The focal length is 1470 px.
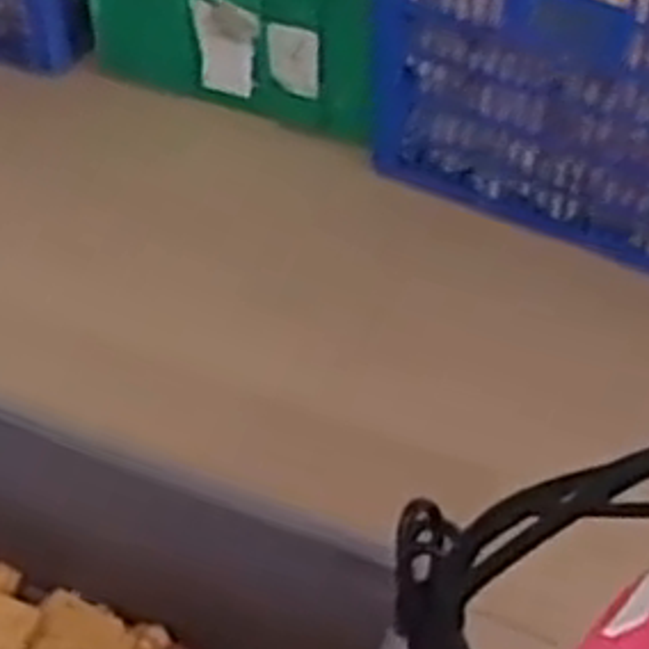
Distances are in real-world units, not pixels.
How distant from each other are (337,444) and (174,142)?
626 mm

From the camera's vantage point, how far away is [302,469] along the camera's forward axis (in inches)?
56.02

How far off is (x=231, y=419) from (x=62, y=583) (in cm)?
30.1

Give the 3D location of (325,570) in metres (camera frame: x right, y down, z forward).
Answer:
(0.001, 0.193, 1.175)

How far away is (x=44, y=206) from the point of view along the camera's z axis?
6.292ft

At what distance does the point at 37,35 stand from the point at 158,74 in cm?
16.5

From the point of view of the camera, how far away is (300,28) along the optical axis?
176.1 cm

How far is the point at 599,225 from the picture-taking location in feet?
5.53

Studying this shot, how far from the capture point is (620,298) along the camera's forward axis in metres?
1.71

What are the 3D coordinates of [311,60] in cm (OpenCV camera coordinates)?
(-1.5, -32.3, 178.3)

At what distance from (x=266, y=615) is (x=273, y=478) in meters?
0.20

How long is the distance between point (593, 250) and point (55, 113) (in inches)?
28.73

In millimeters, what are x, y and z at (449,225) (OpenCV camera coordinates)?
(149, -120, 1764)

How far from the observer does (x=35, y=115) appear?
76.13 inches

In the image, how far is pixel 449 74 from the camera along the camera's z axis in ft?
5.46

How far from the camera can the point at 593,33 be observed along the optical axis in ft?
5.03

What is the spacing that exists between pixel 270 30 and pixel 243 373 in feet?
1.45

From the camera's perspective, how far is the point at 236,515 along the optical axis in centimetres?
116.7
